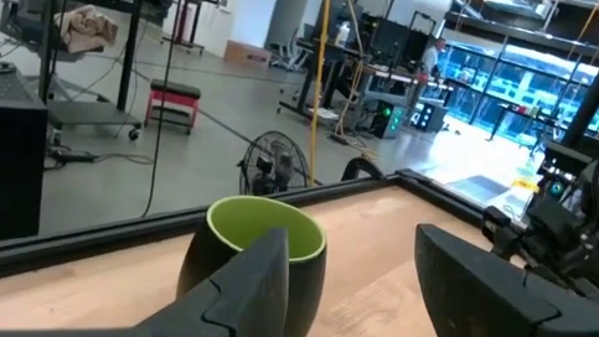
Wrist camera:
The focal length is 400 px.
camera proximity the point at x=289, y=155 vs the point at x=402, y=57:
the point at x=289, y=155
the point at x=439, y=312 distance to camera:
9 centimetres
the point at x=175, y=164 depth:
273 centimetres
